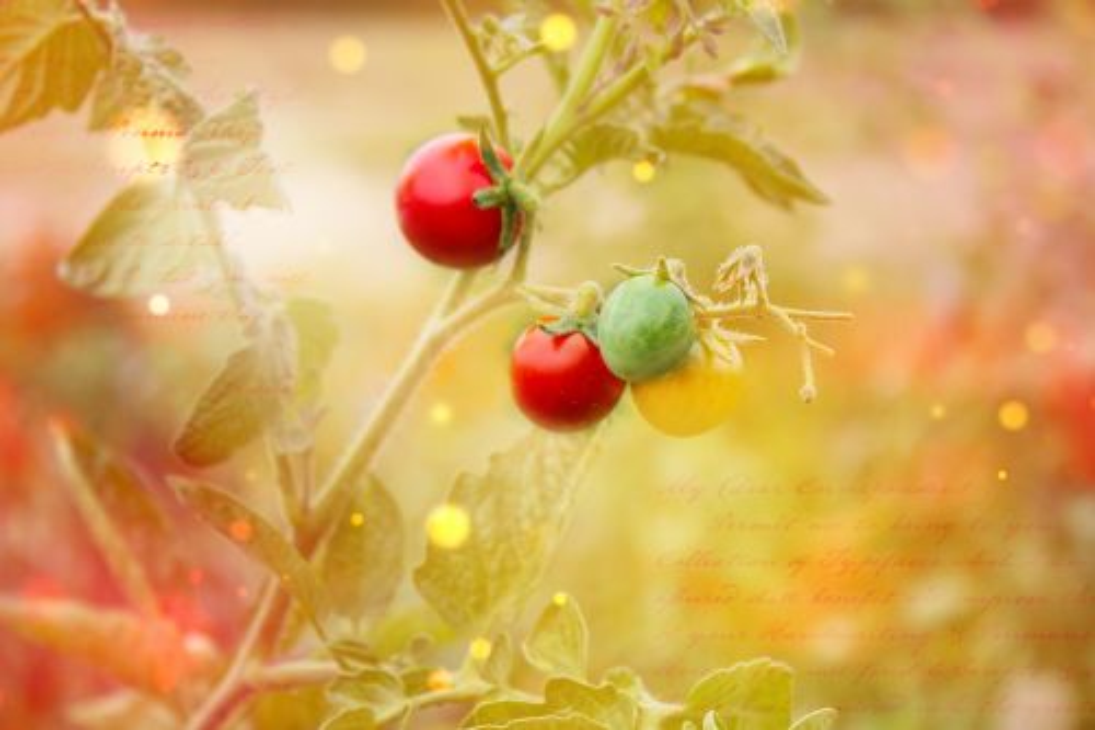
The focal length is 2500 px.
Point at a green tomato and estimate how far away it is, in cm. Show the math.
Location: (644, 327)
Edge pixels: (627, 380), (664, 281)
Size in the image = sqrt((664 - 627)^2 + (380 - 281)^2) = 106 px
True size: about 2.0 cm
Depth = focal length * true size / size in the image = 2500 * 2.0 / 106 = 47.2 cm
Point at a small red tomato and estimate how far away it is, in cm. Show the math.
Location: (450, 202)
Edge pixels: (439, 137), (460, 268)
Size in the image = sqrt((460 - 439)^2 + (268 - 137)^2) = 133 px
True size: about 2.9 cm
Depth = focal length * true size / size in the image = 2500 * 2.9 / 133 = 54.5 cm
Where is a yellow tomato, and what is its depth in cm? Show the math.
Location: (690, 395)
Edge pixels: (642, 413), (739, 375)
Size in the image = sqrt((739 - 642)^2 + (413 - 375)^2) = 104 px
True size: about 2.0 cm
Depth = focal length * true size / size in the image = 2500 * 2.0 / 104 = 48.1 cm
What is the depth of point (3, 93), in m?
0.58
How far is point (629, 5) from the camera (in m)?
0.53
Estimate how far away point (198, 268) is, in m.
0.56
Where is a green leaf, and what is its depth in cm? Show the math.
Location: (504, 529)
Edge pixels: (445, 619), (566, 435)
Size in the image = sqrt((566 - 445)^2 + (619 - 435)^2) = 220 px
True size: about 5.0 cm
Depth = focal length * true size / size in the image = 2500 * 5.0 / 220 = 56.8 cm
